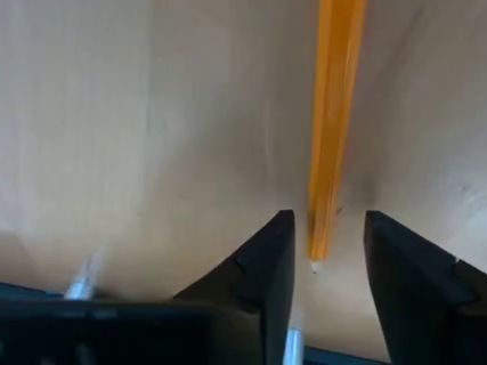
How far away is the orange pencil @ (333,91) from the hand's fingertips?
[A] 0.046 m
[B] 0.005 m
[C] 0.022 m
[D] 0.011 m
[A]
